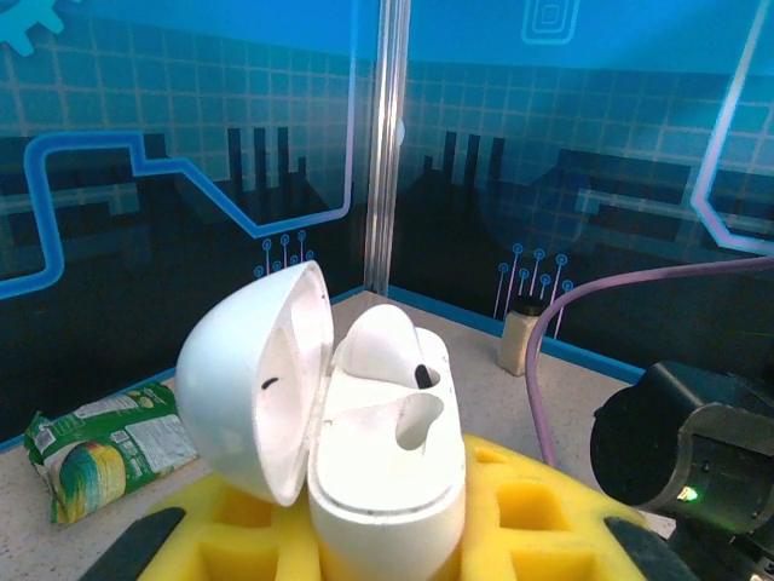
What is the distance between the camera and the lid at (254, 360)?
Answer:
Somewhere near 5.4 cm.
Could you work out the distance between the white charging case at (278, 412) and the lid at (254, 360)?
Answer:
It comes to 0.8 cm.
what is distance of the white charging case to the camera
Answer:
5.7 cm, roughly.
